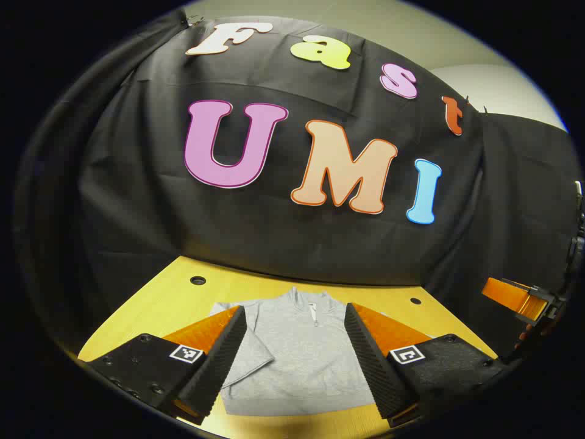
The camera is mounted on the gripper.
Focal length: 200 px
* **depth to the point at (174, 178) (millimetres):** 550
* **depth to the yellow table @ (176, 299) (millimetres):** 425
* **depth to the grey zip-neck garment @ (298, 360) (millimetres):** 329
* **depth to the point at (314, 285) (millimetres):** 676
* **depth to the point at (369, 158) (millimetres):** 573
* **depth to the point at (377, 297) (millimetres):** 640
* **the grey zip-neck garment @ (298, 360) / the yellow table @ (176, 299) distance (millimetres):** 362
